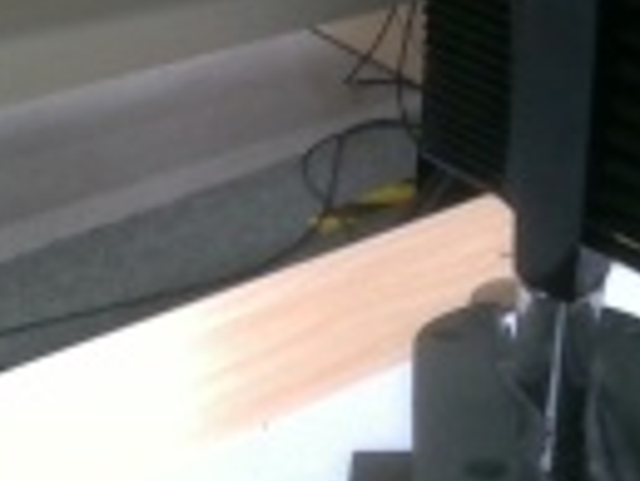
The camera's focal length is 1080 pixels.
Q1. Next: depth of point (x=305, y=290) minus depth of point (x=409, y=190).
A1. -1.4 meters

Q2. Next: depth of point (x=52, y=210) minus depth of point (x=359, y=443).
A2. 1.3 meters

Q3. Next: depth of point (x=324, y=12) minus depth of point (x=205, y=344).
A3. 1.3 meters

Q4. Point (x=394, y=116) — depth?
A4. 2.2 meters

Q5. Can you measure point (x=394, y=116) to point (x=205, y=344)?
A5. 1.7 meters

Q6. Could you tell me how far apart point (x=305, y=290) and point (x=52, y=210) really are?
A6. 1.3 meters

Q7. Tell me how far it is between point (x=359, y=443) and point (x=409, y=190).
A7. 1.6 meters

